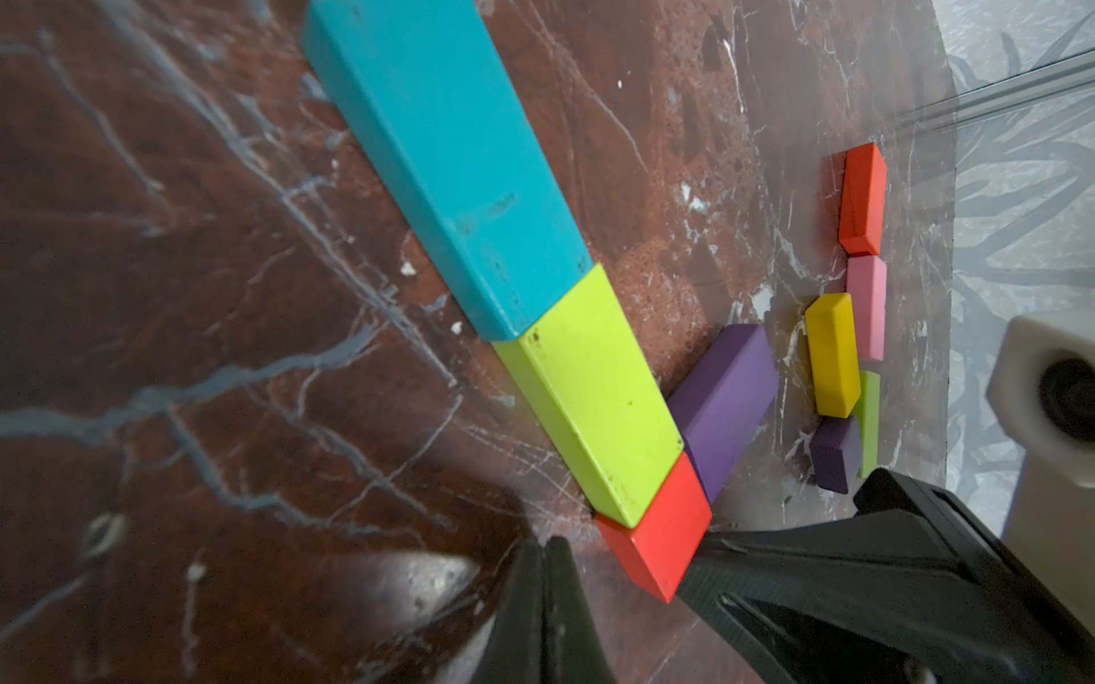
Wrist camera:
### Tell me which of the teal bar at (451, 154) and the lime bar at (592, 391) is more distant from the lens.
the lime bar

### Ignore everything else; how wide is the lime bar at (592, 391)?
0.032 m

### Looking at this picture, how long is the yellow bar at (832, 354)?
0.064 m

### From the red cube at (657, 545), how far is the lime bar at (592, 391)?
0.049 m

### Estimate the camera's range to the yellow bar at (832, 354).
0.204 m

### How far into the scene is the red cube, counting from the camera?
0.107 m

